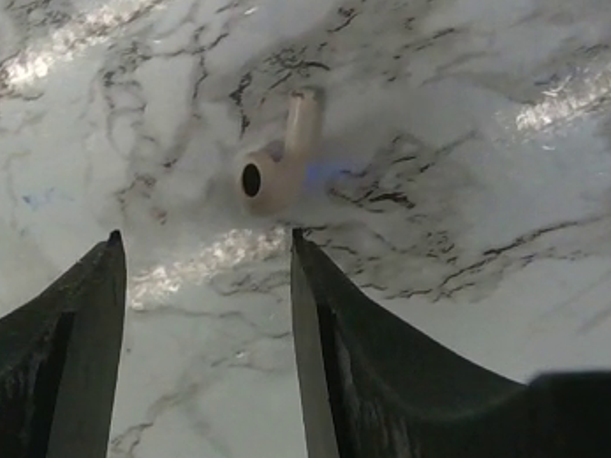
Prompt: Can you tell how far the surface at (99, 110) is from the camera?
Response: about 16.9cm

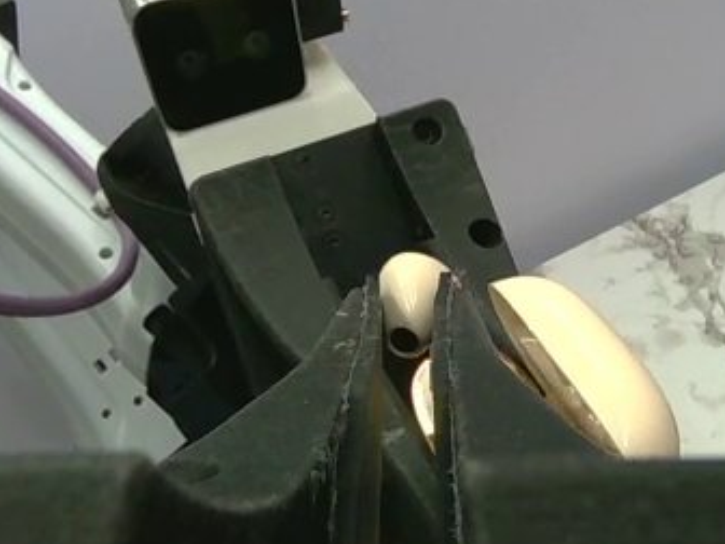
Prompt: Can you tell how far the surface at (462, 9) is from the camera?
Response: about 75.3cm

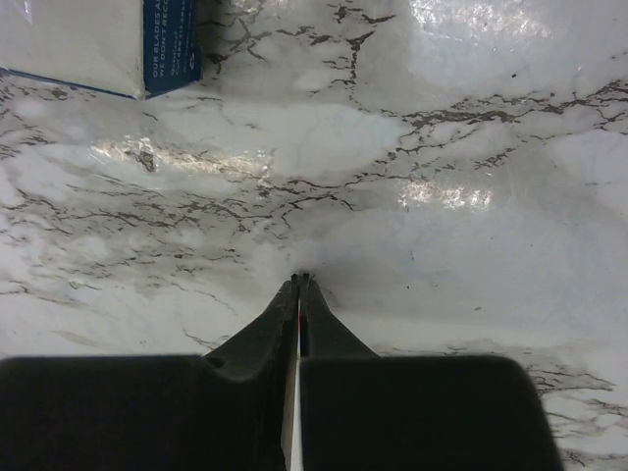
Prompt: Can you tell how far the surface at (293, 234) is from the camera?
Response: about 14.1cm

